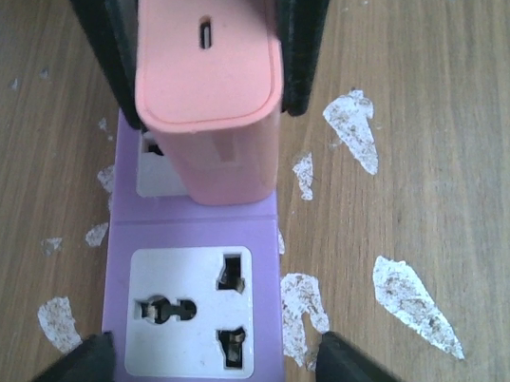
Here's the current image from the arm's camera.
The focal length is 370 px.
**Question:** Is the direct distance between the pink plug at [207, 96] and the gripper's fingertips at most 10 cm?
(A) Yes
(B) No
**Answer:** (A)

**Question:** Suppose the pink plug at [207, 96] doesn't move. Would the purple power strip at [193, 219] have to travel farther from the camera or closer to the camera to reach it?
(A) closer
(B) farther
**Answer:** (A)

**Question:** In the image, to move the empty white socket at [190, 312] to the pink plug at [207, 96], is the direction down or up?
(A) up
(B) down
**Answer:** (A)

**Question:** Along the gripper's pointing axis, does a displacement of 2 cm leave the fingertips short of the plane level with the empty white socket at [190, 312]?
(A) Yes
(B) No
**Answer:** (B)

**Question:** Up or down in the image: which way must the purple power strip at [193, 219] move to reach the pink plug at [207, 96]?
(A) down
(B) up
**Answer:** (B)

